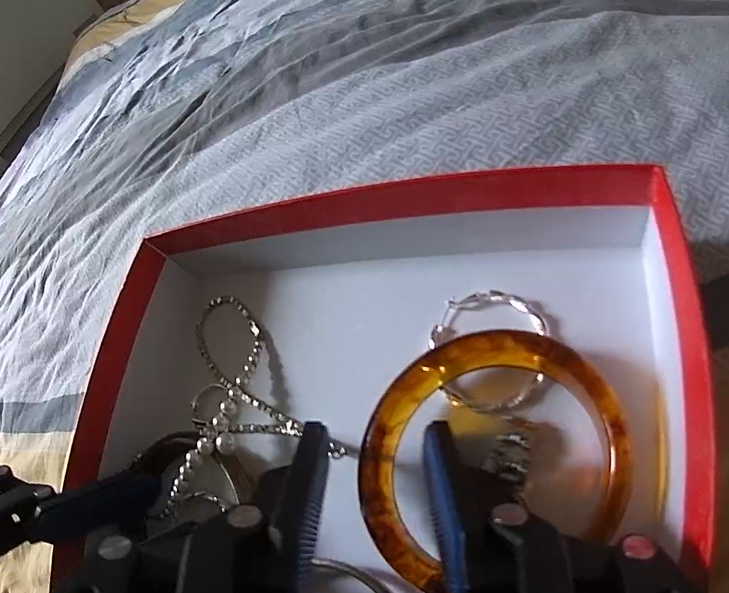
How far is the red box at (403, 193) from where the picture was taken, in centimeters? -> 13.2
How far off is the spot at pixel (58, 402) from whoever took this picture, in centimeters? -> 21.9
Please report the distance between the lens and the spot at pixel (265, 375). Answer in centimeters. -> 16.1
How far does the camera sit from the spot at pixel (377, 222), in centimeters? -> 14.6
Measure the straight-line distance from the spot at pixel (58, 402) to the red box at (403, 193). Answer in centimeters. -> 24.3
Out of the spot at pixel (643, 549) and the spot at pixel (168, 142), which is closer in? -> spot at pixel (643, 549)
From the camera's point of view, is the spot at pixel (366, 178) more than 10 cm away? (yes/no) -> Yes
